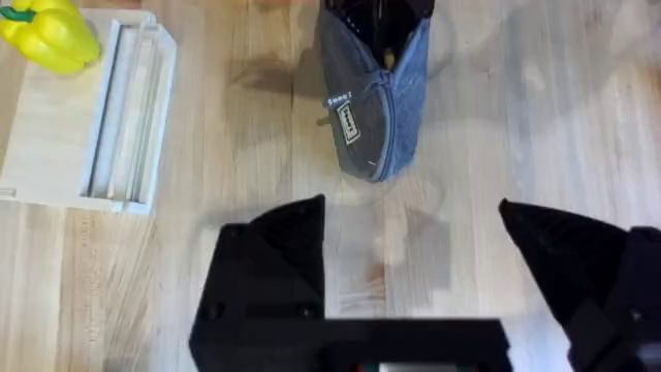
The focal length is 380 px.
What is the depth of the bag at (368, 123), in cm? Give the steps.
Real size ≈ 13.3 cm
Edge pixels: (366, 179), (374, 25)
Size in pixels = √((374 - 366)² + (179 - 25)²) = 154 px
Distance from the camera = focal length · real size / size in pixels = 380 · 13.3 / 154 = 32.8 cm
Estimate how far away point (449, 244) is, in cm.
37.8
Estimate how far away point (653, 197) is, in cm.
38.8
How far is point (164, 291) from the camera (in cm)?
37.0
